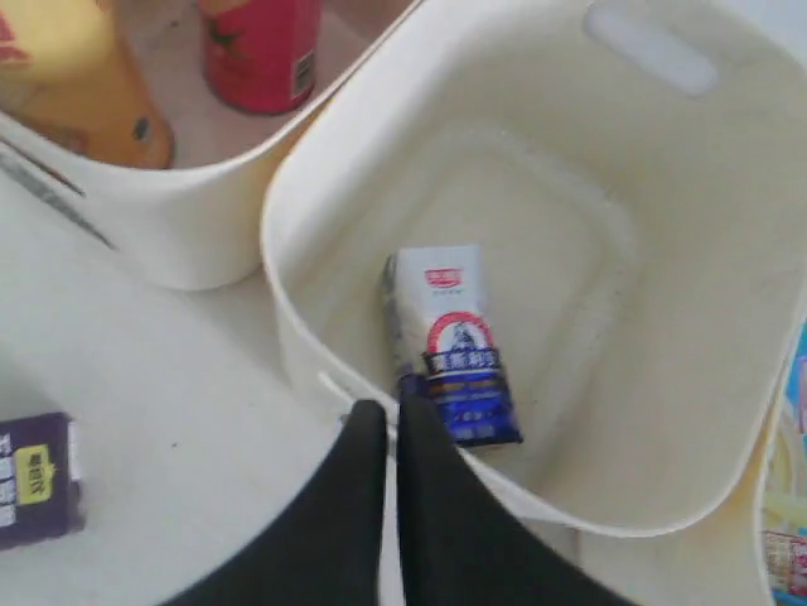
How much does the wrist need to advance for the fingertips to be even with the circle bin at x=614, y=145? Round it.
27 cm forward.

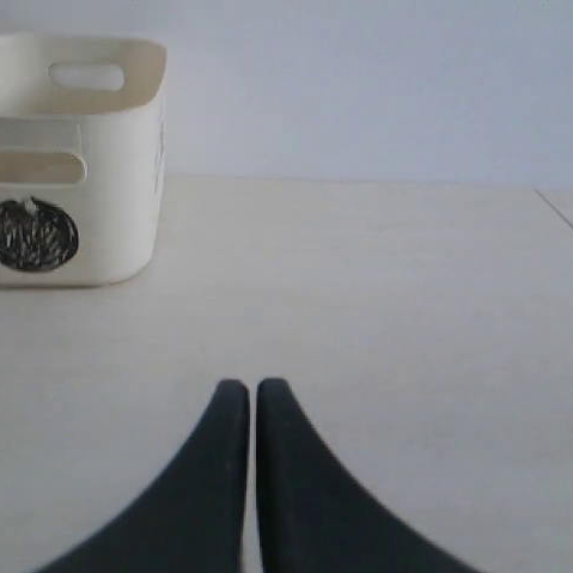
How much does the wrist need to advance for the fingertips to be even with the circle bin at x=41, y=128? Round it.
30 cm forward.

